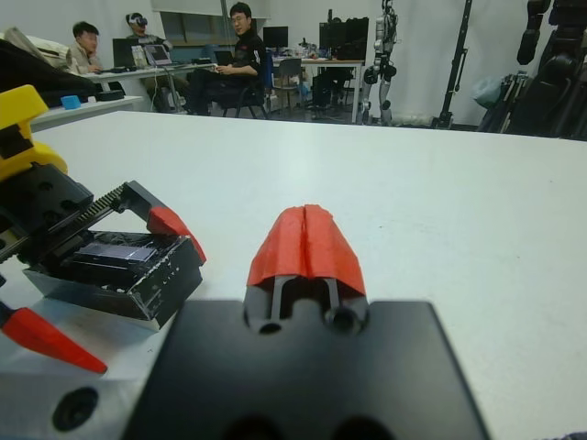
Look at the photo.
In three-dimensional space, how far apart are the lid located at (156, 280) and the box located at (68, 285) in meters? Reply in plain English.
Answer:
0.06 metres
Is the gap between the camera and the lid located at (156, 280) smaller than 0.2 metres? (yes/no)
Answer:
yes
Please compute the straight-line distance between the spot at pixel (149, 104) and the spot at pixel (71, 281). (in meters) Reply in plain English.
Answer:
3.01 metres or so.
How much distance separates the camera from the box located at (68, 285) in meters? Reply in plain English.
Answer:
Looks like 0.18 metres.
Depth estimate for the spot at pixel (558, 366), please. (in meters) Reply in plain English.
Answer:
The camera is 0.15 metres from the spot at pixel (558, 366).
